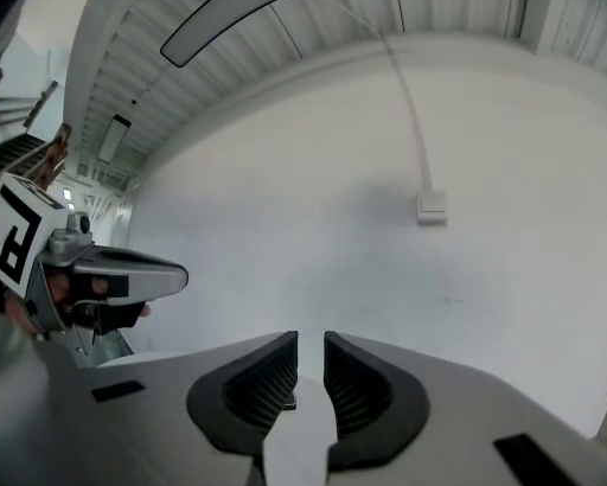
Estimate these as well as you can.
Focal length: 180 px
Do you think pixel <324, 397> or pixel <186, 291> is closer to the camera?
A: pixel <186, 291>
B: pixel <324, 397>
B
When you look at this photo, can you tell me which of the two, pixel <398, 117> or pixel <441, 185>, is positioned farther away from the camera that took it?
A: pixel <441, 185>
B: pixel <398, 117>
B
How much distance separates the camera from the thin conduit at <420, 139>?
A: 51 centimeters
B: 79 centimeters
A
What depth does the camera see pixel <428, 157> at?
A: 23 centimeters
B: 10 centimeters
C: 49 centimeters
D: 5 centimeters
C
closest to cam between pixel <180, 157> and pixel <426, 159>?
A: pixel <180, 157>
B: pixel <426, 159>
B
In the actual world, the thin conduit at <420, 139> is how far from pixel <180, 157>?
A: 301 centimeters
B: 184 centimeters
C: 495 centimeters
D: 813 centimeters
B
